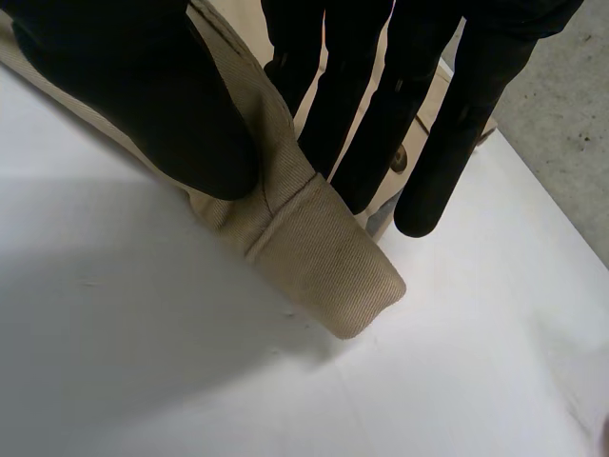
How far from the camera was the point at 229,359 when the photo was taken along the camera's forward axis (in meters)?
0.111

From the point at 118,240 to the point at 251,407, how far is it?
0.205 feet

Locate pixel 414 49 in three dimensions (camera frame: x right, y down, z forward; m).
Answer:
(0.035, -0.055, 0.116)

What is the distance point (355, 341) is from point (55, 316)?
101 mm

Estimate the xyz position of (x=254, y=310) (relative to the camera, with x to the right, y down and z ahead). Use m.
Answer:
(-0.016, 0.029, 0.126)

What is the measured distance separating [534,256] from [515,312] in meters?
0.114

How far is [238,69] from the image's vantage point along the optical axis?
9.5 cm

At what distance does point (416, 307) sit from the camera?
18.1 cm

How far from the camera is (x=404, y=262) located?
0.198 m

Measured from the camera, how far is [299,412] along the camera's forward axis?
0.378 feet

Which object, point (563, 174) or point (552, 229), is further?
point (563, 174)

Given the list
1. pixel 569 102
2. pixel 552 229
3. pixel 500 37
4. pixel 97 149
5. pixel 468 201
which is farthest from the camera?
pixel 569 102

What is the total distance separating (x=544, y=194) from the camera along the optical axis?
521mm

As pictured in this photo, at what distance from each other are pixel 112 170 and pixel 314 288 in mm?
77

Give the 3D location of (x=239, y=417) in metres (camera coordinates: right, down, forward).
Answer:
(-0.017, 0.053, 0.103)

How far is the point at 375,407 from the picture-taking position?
0.134 m

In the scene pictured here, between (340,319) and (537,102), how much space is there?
1.941 feet

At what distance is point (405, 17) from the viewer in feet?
0.360

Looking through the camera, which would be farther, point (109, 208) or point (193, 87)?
point (109, 208)

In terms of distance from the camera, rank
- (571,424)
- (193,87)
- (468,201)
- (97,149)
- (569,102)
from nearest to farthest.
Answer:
(193,87)
(97,149)
(571,424)
(468,201)
(569,102)

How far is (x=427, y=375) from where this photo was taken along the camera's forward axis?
159mm

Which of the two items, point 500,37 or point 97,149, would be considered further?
point 97,149

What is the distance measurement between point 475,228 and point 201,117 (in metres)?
0.262
